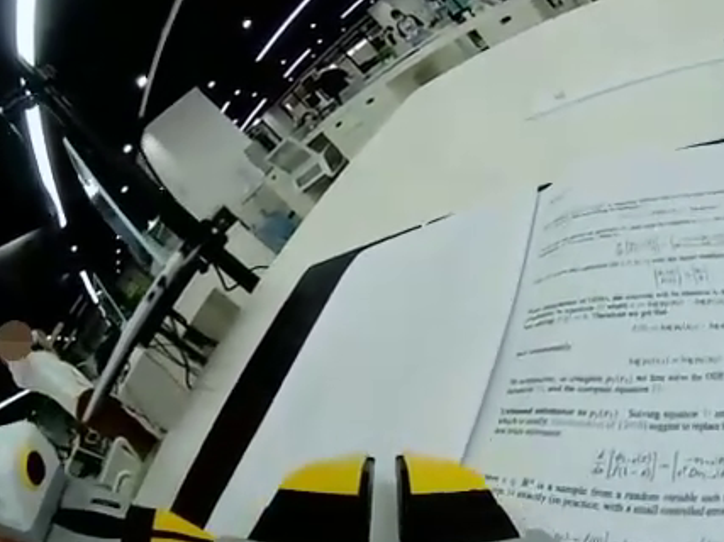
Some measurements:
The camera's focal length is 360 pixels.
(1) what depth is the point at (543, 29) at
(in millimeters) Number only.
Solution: 565
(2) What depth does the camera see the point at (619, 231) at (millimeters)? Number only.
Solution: 131
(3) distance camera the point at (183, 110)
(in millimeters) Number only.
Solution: 4087
